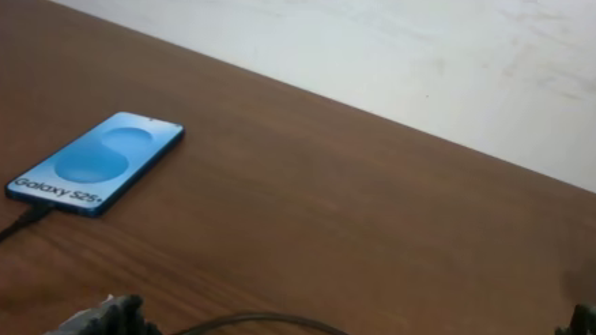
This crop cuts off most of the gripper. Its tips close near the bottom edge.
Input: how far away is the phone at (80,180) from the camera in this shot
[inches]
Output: 14.2 inches
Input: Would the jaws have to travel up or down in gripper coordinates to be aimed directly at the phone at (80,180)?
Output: down
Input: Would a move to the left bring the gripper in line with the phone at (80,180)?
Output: yes
